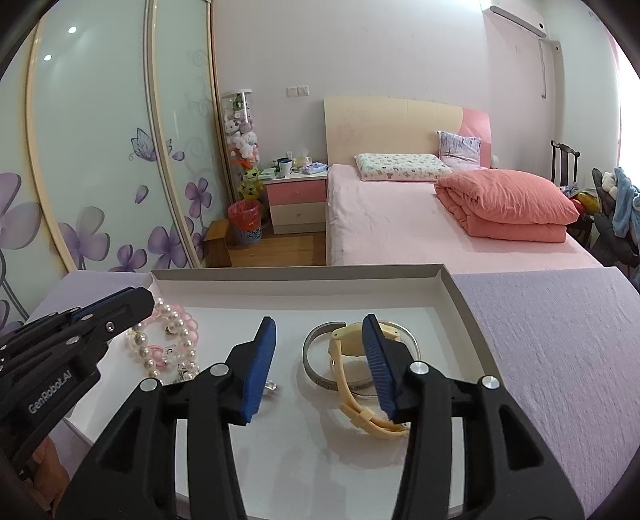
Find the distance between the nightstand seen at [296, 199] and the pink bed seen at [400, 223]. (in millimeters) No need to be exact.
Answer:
940 mm
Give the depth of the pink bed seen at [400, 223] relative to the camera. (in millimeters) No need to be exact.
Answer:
1032 mm
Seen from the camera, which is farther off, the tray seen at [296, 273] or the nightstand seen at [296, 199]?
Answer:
the nightstand
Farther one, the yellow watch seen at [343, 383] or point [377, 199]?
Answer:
point [377, 199]
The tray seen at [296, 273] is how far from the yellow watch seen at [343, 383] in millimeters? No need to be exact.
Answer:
125 mm
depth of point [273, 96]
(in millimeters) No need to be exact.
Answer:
1639 mm
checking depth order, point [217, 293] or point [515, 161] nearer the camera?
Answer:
point [217, 293]
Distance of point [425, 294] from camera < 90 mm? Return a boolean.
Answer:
false
